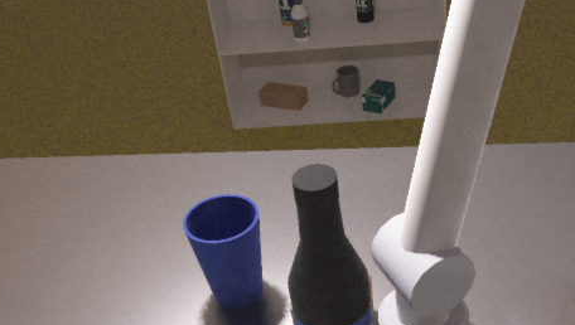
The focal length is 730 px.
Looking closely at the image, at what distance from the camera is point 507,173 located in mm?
831

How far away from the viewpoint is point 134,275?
0.772 m

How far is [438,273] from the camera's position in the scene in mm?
557

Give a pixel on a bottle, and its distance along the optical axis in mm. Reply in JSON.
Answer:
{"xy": [331, 304], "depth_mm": 505}

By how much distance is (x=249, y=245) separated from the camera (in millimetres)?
668

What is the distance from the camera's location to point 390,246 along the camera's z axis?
587 millimetres

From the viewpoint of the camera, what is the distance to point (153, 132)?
8.862 feet

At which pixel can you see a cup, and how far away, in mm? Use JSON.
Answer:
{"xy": [231, 256], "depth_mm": 663}

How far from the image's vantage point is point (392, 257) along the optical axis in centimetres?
58.1
